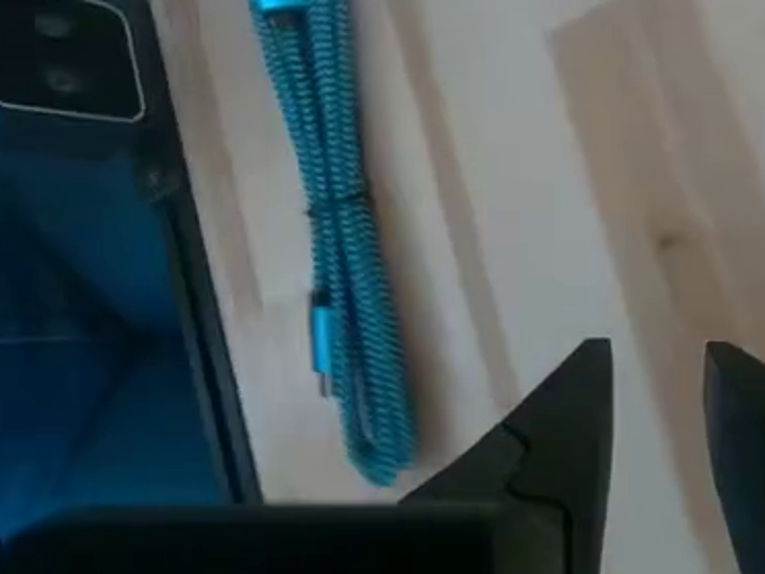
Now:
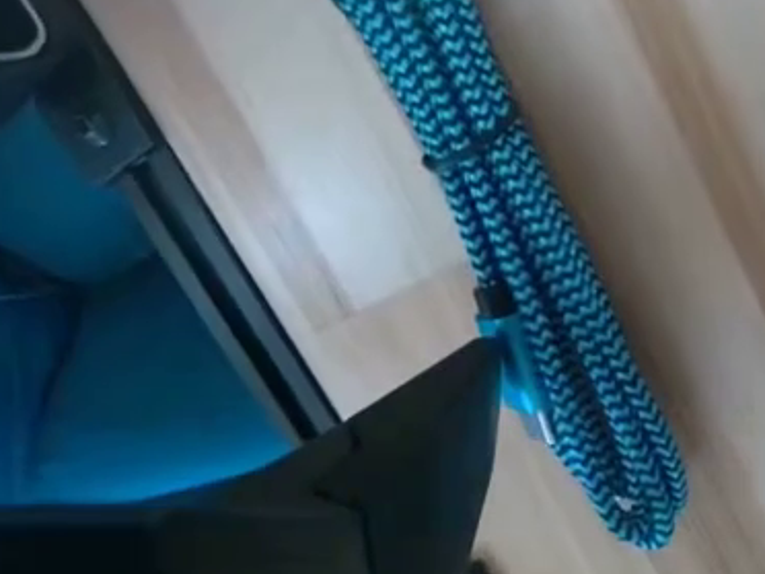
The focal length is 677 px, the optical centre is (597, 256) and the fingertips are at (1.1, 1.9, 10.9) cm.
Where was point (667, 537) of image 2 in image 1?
[391, 479]
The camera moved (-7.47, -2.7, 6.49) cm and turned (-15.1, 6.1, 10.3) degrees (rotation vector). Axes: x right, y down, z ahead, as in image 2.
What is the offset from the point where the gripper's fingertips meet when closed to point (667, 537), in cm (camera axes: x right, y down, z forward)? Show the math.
Same point in image 1: (391, 479)
Lens distortion: small
With the camera's turn undone = (391, 479) rotated by (15.1, -6.1, -10.3) degrees = (351, 336)
Disparity in x = 351 − 667 = -316 px
Pixels from centre = 351 − 597 = -246 px
Depth = (focal length × move right − pixels from centre × move ahead) ÷ disparity = (677 × (-7.47) − (-246) × 6.49) ÷ (-316) = (-5057.19 − (-1596.54)) ÷ (-316) = -3460.65 ÷ (-316) = 11.0 cm
Right of the camera = (x − centre x) × depth ÷ focal length = (667 − 597) × 11.0 ÷ 677 = 1.1 cm
Down from the camera = (y − centre y) × depth ÷ focal length = (537 − 256) × 11.0 ÷ 677 = 4.6 cm
From the fingertips = (right, down, depth) − fingertips = (1.1, 4.6, 11.0) − (1.1, 1.9, 10.9) = (0.0, 2.7, 0.1) cm
Between the fingers? no
